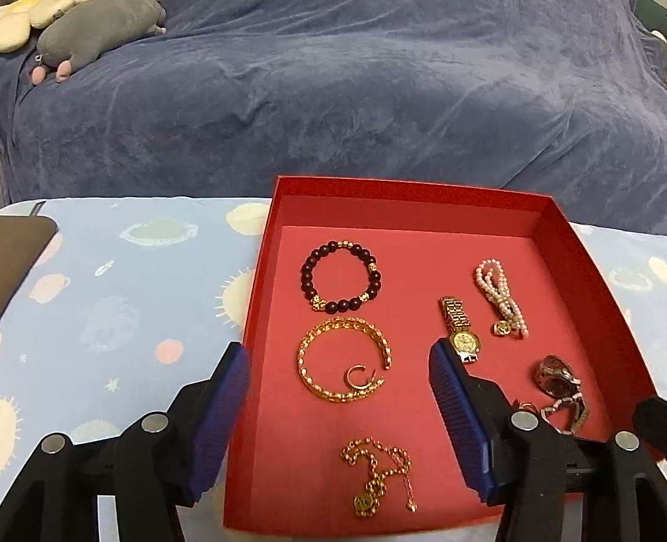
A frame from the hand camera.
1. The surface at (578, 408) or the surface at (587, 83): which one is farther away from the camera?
the surface at (587, 83)
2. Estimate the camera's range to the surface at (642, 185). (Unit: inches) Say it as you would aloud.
twenty-seven inches
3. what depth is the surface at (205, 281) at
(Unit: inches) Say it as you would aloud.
ten inches
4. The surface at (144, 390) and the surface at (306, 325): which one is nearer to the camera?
the surface at (144, 390)
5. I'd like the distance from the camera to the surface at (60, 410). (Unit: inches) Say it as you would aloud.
seven inches
